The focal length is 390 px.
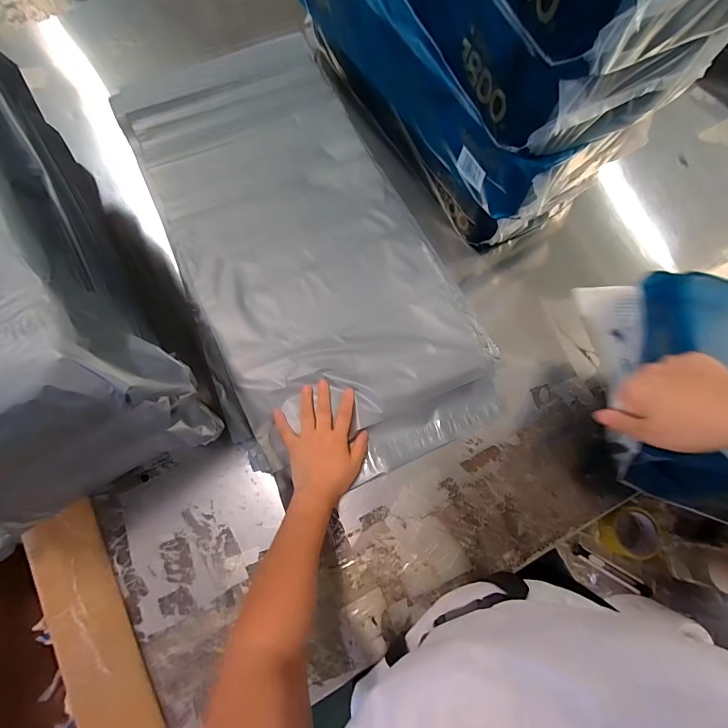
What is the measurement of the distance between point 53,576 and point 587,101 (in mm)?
811

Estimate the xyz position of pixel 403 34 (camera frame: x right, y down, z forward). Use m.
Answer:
(0.049, -0.414, 0.493)

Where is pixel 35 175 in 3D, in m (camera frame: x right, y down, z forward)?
(-0.297, -0.171, 0.356)

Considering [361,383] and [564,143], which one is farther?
[361,383]

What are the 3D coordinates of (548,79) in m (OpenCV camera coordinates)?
(0.171, -0.265, 0.365)

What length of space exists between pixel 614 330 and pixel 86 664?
28.93 inches

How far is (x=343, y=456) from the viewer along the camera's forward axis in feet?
1.734

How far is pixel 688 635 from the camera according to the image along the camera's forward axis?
2.271ft

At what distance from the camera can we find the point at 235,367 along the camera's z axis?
22.45 inches

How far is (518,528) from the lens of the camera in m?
0.536

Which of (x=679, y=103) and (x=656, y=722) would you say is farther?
(x=679, y=103)

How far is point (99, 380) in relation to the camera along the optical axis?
0.922 ft

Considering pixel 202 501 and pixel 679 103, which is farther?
pixel 679 103

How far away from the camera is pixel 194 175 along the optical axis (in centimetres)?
64.9

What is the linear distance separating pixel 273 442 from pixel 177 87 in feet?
2.160

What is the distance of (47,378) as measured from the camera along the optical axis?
0.265 metres

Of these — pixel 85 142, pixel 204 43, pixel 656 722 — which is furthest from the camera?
pixel 204 43

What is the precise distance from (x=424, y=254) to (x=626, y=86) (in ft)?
1.001

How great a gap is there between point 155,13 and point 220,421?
80.6 centimetres

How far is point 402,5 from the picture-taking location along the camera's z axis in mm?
503

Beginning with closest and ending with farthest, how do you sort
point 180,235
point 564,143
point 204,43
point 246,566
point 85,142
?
point 564,143 < point 246,566 < point 180,235 < point 85,142 < point 204,43

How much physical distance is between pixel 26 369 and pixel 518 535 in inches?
22.09

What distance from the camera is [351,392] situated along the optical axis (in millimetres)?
571
